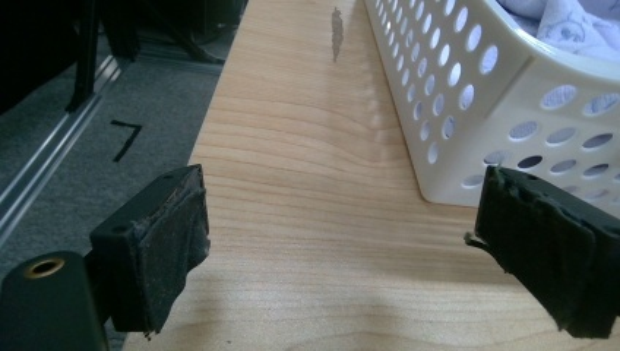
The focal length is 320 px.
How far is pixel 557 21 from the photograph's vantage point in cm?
17.4

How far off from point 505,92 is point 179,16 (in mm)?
1422

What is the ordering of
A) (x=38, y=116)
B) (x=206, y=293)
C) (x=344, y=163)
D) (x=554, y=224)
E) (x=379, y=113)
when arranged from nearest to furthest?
(x=554, y=224), (x=206, y=293), (x=344, y=163), (x=379, y=113), (x=38, y=116)

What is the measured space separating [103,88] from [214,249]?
4.049 feet

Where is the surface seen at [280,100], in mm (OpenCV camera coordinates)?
(-18, -44, 184)

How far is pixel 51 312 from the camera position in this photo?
5.0cm

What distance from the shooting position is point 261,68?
0.665 ft

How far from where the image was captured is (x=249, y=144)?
0.520ft

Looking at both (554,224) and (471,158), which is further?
(471,158)

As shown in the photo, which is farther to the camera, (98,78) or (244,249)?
(98,78)

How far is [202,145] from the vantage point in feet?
0.502

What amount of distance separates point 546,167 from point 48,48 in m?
1.166

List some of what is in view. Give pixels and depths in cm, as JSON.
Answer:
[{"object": "white basket", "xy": [468, 110], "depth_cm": 11.7}]

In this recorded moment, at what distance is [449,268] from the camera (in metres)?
0.133

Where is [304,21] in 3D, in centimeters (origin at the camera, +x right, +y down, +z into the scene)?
(-0.4, -12.5, 25.6)

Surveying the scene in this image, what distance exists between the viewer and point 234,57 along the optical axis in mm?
205

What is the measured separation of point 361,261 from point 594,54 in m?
0.162

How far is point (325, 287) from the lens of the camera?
0.118m
